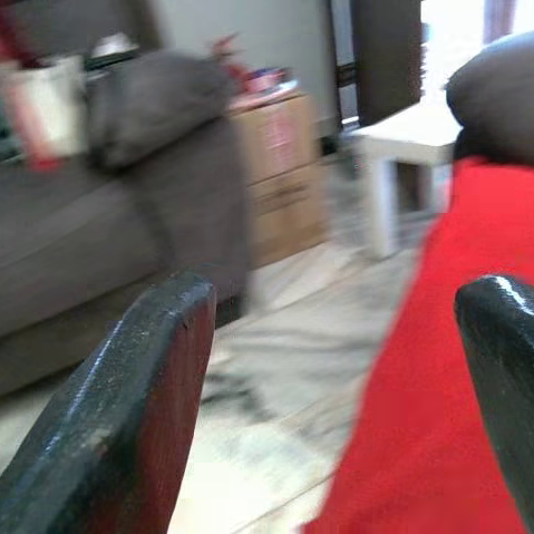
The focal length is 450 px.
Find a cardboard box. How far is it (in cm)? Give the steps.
Location: (277, 135)
Opposite edges: (269, 105), (290, 170)
Span in the image = sqrt((290 - 269)^2 + (170 - 105)^2) = 68 px
Physical span: about 16.7 cm
Distance = focal length * physical span / span in the image = 450 * 16.7 / 68 = 110.5 cm
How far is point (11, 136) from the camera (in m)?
0.883
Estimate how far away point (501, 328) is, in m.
0.080
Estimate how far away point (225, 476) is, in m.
0.745
